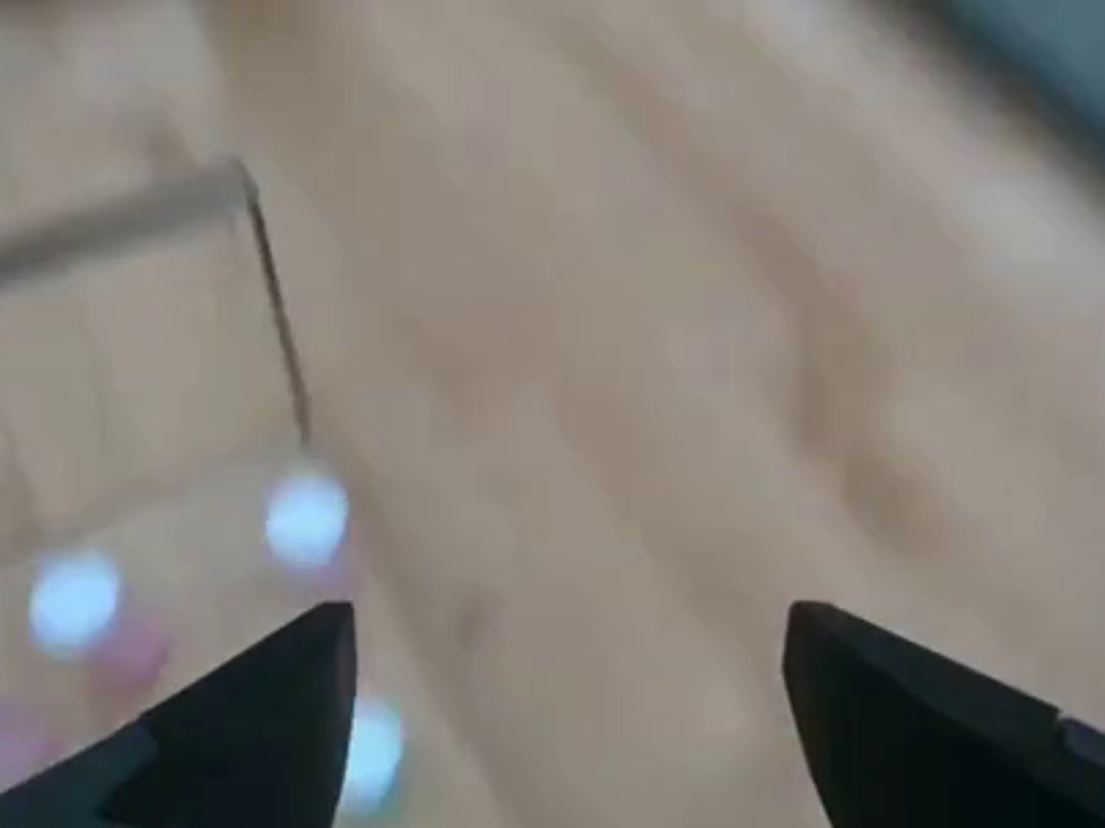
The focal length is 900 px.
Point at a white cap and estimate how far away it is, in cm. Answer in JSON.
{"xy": [75, 599], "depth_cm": 33.4}
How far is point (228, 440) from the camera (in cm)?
41.5
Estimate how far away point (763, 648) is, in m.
0.379
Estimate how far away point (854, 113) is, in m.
0.513
